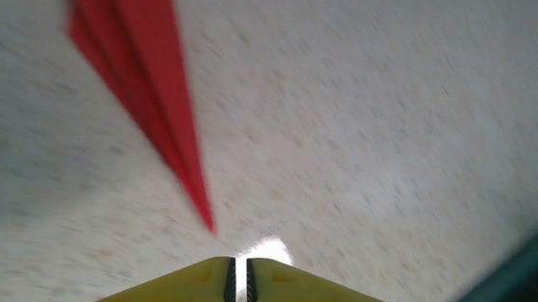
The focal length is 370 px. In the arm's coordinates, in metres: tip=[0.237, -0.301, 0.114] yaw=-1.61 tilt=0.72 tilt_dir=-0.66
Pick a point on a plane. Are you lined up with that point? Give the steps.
Plane: pixel (138, 56)
Going straight down, the gripper lands at: (148, 225)
Offset right in the picture ≈ -0.008 m
Offset up in the picture ≈ 0.086 m
Picture right, in the arm's axes = (cos(yaw), sin(yaw)) = (cos(-1.61), sin(-1.61)) = (-0.039, -0.999)
Picture up, in the arm's axes = (-sin(yaw), cos(yaw)) = (0.999, -0.039)
Move = offset right * picture right + offset up * picture up = -0.008 * (-0.039, -0.999) + 0.086 * (0.999, -0.039) = (0.086, 0.005) m
Target = tip + move = (0.237, -0.301) + (0.086, 0.005) = (0.323, -0.296) m
Length of the move = sqrt(0.086^2 + 0.005^2) = 0.086 m
Lined up (within 0.02 m)? 0.086 >= 0.02, so no
